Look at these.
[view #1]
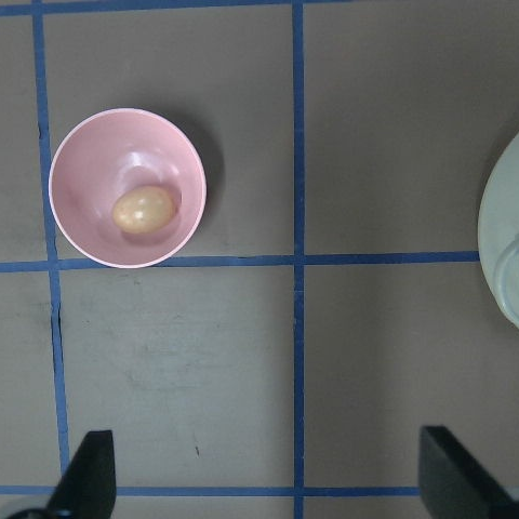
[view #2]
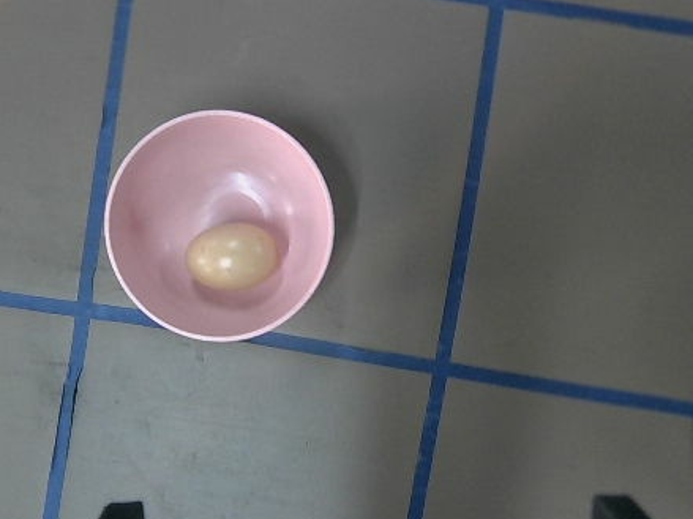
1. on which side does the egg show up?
left
